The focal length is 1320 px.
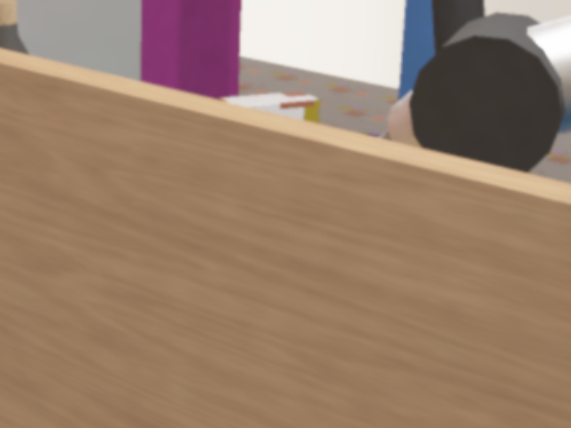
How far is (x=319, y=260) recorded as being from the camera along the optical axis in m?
0.461

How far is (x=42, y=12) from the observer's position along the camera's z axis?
7.148 feet

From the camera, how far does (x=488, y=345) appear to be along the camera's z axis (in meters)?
0.424

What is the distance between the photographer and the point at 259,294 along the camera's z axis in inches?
19.03

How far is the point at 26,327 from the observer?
57.6 cm

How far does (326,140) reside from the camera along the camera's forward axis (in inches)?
17.83
